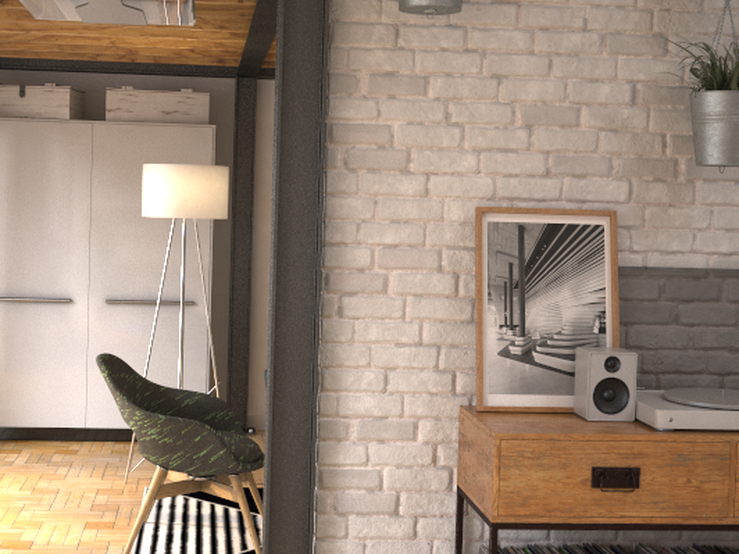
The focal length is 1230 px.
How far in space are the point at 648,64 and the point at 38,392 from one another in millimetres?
5011

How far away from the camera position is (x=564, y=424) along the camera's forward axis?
131 inches

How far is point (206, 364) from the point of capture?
301 inches

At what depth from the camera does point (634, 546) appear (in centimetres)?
371

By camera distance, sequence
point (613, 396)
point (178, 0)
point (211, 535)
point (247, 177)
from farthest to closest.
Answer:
1. point (247, 177)
2. point (211, 535)
3. point (613, 396)
4. point (178, 0)

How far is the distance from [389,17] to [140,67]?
15.6 feet

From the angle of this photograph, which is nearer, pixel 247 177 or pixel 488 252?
pixel 488 252

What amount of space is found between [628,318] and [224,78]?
16.4 ft

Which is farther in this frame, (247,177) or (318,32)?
(247,177)

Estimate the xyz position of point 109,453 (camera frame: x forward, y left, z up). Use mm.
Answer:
(7339, 1563, -1058)

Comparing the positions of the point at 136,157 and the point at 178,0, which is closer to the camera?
the point at 178,0

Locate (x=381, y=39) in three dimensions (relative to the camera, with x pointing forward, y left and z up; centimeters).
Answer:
(352, -3, 68)

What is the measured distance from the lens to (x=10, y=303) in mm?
7468

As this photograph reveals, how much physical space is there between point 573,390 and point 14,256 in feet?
15.8

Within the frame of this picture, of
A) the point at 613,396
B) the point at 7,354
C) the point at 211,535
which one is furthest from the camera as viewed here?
the point at 7,354

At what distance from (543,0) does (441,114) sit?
0.45 meters

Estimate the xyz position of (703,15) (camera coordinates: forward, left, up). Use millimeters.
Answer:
(3642, -977, 766)

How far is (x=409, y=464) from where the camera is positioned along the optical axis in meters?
3.61

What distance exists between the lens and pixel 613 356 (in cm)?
338

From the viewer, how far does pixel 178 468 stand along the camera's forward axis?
529 centimetres

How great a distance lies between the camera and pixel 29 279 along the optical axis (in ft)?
24.5

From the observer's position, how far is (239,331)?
816cm

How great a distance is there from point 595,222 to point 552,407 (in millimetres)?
551
